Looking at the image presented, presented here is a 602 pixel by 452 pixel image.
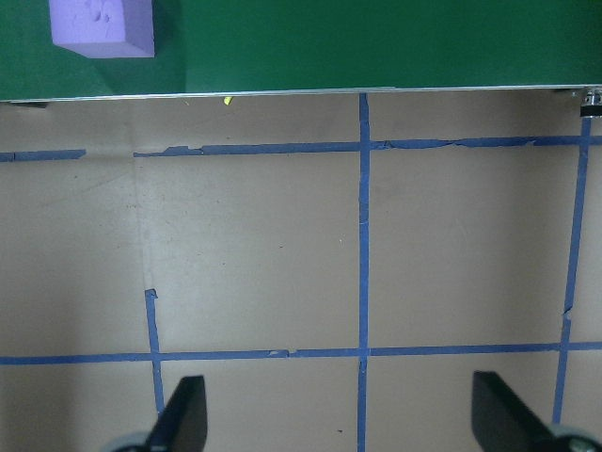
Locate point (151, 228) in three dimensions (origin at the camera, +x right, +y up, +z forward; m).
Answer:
(-0.172, -0.003, 0.489)

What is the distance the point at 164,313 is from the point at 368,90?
1.101 ft

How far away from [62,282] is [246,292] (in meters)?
0.213

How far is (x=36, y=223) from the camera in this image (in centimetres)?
48.8

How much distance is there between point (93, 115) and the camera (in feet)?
1.529

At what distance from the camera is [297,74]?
0.386m

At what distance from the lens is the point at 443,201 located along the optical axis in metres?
0.484

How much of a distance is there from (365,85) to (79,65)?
25.3 cm

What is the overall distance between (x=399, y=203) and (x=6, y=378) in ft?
1.685

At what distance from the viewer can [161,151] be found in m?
0.473

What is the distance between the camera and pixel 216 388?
527 millimetres

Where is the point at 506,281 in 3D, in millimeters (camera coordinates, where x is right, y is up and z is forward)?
(233, -64, 502)

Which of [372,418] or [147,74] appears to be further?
[372,418]

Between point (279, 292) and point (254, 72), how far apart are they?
245 millimetres

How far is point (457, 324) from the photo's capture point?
51.2 cm

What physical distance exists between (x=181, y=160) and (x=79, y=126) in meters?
0.114

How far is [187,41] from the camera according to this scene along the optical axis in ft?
1.248

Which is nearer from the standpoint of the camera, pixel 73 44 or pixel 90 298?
pixel 73 44

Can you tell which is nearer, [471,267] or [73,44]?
[73,44]

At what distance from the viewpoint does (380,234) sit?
19.34 inches

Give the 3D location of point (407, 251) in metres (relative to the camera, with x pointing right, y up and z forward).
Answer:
(0.117, -0.030, 0.495)
